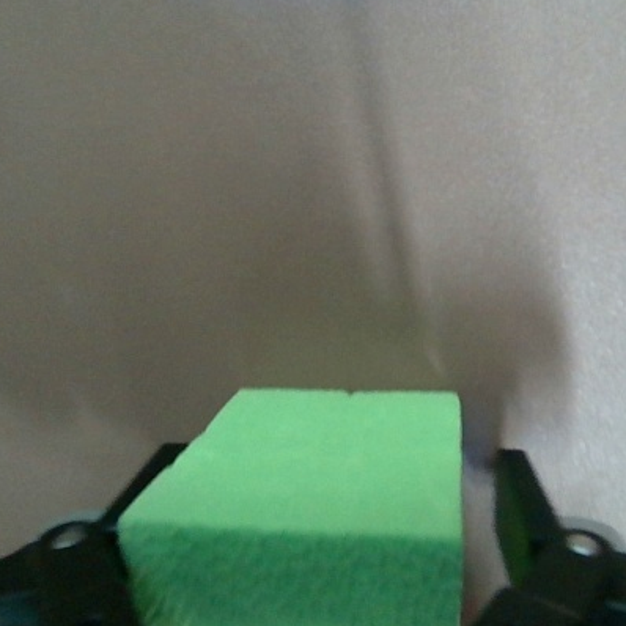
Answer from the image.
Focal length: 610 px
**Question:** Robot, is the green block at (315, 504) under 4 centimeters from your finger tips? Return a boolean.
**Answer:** false

